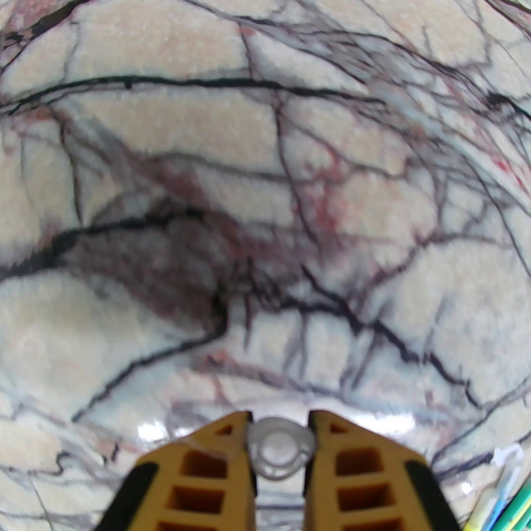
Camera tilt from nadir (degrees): 10°
